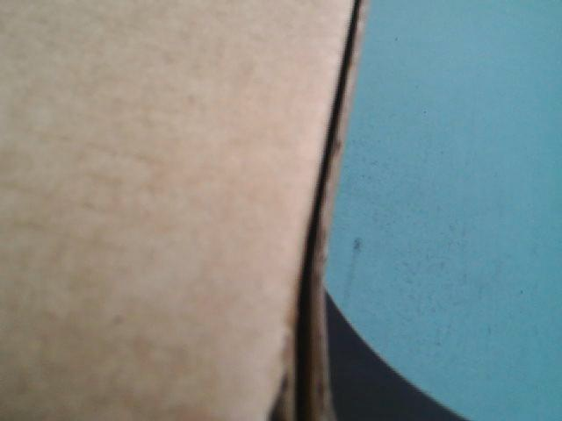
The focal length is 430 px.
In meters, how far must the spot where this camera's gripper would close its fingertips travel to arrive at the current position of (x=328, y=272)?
0.194

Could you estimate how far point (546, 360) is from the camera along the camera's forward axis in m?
0.315

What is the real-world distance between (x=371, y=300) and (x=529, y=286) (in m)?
0.131

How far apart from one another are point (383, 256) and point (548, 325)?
5.27 inches

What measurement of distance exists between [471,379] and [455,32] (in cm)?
32.2

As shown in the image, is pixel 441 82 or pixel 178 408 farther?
pixel 441 82

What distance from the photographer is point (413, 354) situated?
0.299 metres

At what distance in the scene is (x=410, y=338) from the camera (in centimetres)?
30.3

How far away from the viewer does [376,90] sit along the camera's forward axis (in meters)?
0.386

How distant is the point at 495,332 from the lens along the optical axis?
0.316 metres

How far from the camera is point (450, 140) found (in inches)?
14.93

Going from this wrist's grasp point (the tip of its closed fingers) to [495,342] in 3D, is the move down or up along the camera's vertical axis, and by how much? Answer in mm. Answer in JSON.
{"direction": "down", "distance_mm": 77}

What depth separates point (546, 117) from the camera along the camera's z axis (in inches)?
16.26

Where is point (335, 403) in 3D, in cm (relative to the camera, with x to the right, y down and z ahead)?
(0.8, 3.1, 6.3)

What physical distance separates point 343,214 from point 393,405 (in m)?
0.270

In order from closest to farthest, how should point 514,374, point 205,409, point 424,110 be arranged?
point 205,409 → point 514,374 → point 424,110

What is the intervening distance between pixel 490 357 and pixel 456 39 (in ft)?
0.973

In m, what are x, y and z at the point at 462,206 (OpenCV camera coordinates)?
(0.148, 0.013, 0.354)

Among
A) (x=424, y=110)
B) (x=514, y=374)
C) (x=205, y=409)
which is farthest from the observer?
(x=424, y=110)

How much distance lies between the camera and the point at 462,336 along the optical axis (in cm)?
31.1

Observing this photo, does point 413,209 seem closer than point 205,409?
No

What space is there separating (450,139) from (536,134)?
89 millimetres

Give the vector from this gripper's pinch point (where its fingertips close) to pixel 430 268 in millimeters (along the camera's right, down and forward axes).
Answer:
(112, 27, 205)

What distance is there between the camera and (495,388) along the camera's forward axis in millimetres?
301

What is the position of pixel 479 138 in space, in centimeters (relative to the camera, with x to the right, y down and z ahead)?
(17.7, -4.6, 38.6)

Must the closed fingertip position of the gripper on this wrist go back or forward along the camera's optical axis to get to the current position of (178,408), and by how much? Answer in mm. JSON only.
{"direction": "back", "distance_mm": 63}

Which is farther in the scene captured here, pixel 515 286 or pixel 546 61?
pixel 546 61
